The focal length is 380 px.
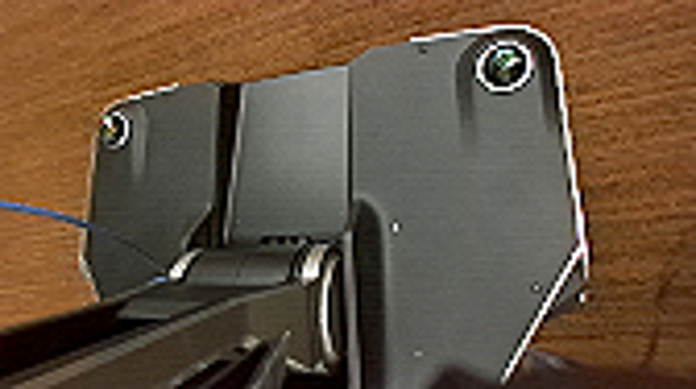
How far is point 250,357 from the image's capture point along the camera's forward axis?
6.21 inches

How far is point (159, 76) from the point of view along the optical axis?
0.870m

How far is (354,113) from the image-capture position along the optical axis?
1.461ft

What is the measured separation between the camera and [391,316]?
0.390 meters

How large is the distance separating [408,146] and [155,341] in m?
0.311

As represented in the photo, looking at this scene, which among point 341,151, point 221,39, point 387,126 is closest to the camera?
point 387,126

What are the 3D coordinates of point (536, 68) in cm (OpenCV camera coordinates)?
(19.7, -13.2, 39.0)

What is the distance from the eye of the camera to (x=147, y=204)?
0.522 m

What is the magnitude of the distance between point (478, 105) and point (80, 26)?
1.002m

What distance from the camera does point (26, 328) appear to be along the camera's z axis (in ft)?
0.721

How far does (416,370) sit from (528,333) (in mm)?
113

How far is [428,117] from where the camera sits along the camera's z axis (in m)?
0.418

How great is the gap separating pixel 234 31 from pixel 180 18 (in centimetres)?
14.7

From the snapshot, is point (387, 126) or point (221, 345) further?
point (387, 126)

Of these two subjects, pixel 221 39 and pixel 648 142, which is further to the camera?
pixel 221 39

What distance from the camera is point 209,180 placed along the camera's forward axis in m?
0.495

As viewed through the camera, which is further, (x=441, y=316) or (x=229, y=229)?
(x=229, y=229)

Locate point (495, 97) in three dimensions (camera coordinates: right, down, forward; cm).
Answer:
(15.7, -10.4, 39.9)

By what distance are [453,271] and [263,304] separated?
0.659ft

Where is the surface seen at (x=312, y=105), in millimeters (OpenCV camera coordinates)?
(-47, -122, 511)

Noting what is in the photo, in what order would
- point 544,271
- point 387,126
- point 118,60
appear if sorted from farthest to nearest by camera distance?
1. point 118,60
2. point 387,126
3. point 544,271

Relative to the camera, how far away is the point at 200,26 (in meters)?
0.813

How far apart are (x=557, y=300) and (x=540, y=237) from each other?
62 mm
